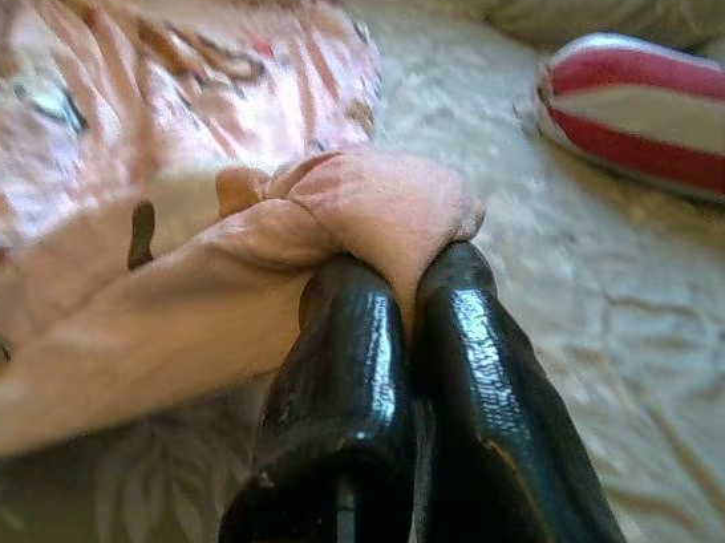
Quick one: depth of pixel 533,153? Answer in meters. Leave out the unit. 0.916
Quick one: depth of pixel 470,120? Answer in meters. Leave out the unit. 0.939
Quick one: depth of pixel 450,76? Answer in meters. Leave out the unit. 1.059
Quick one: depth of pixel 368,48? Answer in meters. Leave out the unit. 0.978
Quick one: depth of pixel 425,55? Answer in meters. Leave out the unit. 1.104
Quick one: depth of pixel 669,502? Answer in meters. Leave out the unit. 0.480
